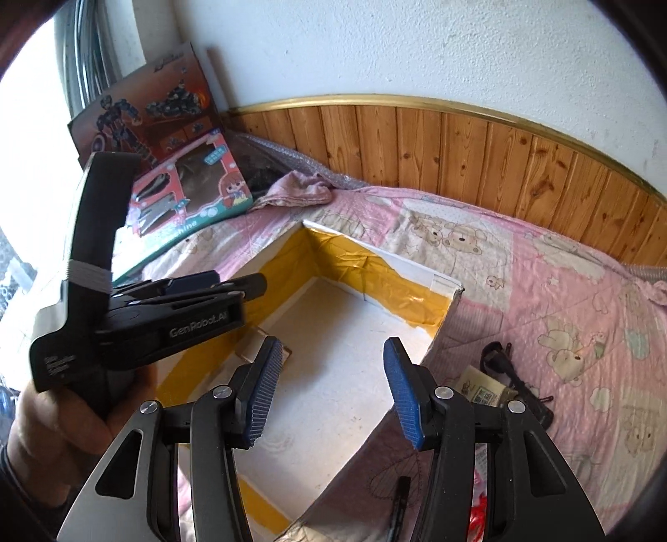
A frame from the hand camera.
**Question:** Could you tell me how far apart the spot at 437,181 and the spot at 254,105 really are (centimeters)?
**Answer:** 51.4 cm

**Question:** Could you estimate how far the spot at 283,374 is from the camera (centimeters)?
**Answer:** About 32.4 cm from the camera.

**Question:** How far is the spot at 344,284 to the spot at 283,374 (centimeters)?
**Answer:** Around 15.8 cm, point to point.

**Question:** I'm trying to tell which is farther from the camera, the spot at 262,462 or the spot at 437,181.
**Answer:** The spot at 437,181, I'd say.

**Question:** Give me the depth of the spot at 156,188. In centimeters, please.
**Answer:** The depth is 54.6 cm.

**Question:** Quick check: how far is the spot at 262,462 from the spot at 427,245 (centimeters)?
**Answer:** My estimate is 43.1 cm.

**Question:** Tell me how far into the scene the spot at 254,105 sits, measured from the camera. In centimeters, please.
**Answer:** Maybe 56.8 cm.

